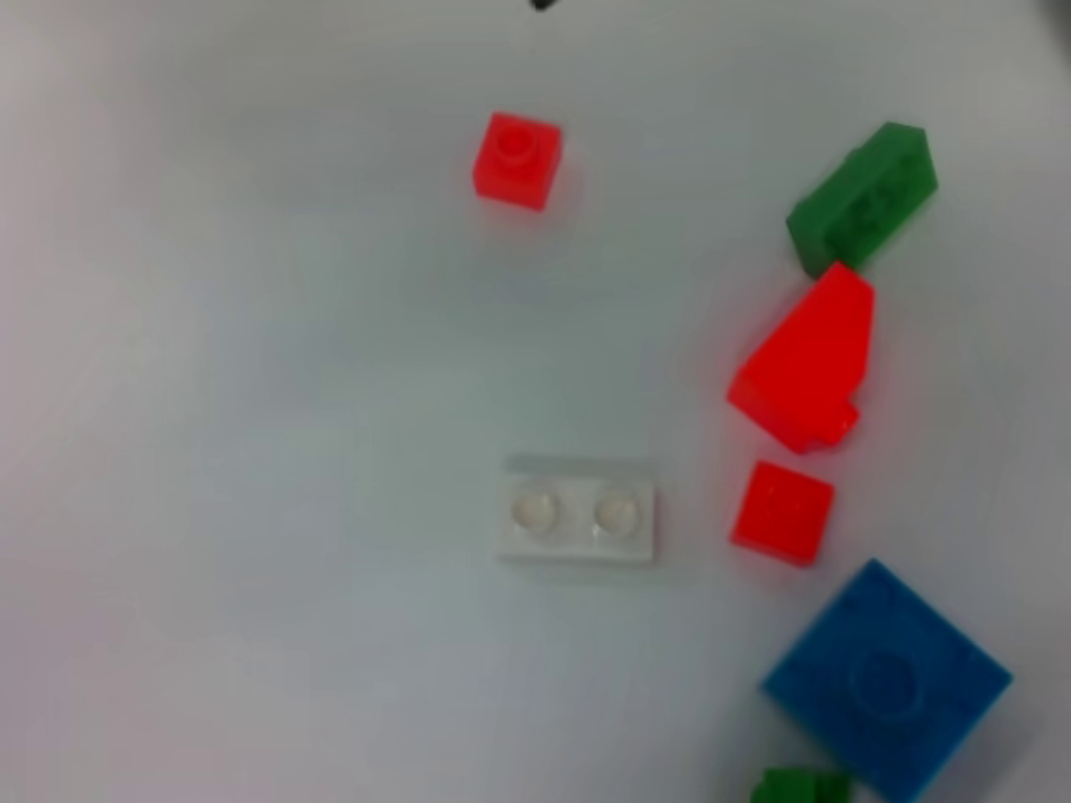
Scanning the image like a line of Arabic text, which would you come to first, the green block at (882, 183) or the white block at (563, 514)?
the green block
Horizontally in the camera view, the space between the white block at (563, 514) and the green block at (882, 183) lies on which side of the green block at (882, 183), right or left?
left
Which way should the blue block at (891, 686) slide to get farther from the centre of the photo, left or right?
right
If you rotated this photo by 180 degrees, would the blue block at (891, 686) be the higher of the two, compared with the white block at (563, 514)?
yes
